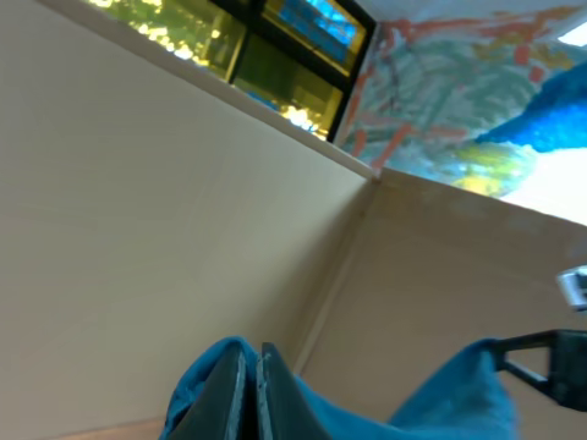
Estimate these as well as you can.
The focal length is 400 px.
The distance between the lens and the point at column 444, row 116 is nine feet.
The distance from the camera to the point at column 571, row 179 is seven feet.
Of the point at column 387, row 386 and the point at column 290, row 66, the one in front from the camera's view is the point at column 387, row 386.
